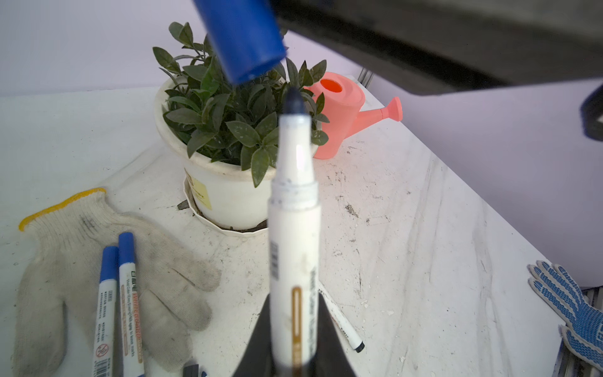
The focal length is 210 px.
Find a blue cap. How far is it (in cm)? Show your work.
Location: (110, 253)
Endpoints: (108, 279), (109, 246)
Size in pixels = sqrt((109 - 108)^2 + (279 - 246)^2) = 33 px
Physical size ≈ 3.3 cm
Depth = focal length * physical size / size in pixels = 210 * 3.3 / 33 = 21.0 cm
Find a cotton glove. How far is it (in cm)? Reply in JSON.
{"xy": [72, 229], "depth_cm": 23.6}
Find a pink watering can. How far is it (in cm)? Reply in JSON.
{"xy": [344, 96], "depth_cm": 34.7}
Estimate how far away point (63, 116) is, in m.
0.324
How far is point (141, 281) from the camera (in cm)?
22.8
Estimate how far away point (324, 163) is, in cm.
41.9
